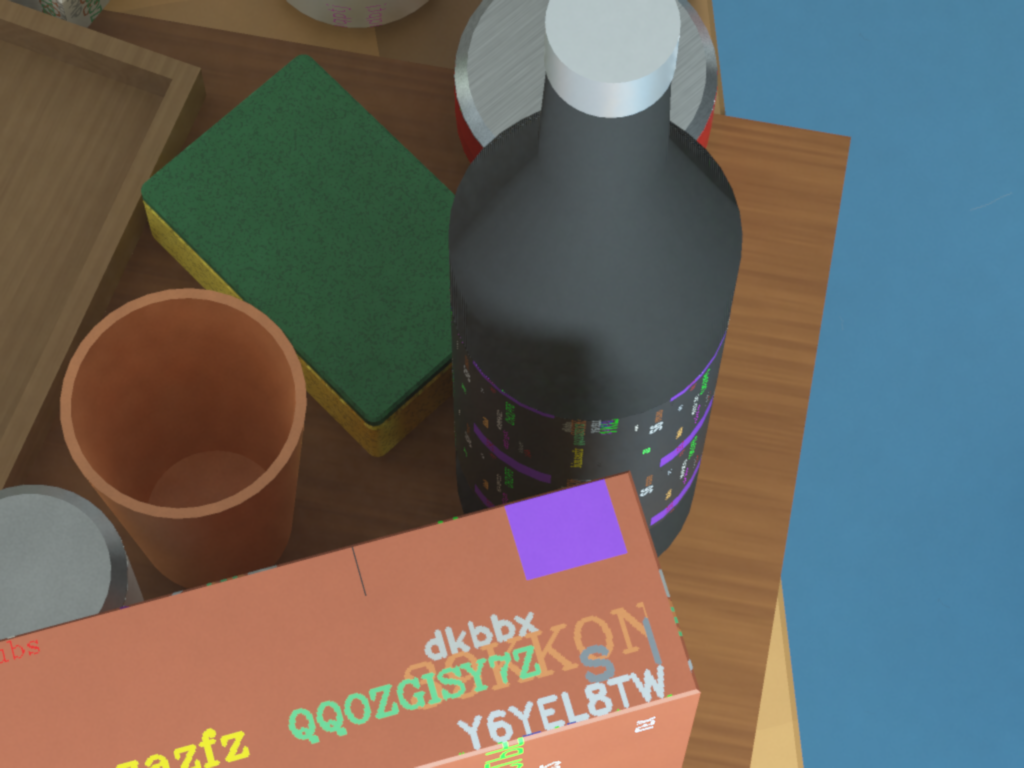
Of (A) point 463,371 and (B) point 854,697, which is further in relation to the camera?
(B) point 854,697

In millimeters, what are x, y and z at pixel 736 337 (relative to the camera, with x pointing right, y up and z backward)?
(72, 15, -949)

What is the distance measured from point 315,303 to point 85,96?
4.83 inches

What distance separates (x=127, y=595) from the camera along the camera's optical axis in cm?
78.4

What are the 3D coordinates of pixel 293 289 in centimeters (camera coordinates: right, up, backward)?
(-6.8, 2.9, -91.6)

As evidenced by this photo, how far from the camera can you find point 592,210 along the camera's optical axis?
2.315 ft

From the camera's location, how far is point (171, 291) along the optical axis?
0.841 meters

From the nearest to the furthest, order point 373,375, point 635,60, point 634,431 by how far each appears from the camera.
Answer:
point 635,60, point 634,431, point 373,375

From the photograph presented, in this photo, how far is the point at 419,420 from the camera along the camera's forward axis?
3.060 ft

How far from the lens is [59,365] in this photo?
922 millimetres

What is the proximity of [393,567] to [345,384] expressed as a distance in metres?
0.223

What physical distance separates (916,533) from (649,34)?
3.717ft

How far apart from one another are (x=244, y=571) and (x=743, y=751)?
0.533 ft

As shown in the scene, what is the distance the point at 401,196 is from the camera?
928mm

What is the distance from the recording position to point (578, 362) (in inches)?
29.24

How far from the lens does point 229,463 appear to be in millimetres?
928

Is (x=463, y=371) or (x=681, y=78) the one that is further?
(x=681, y=78)
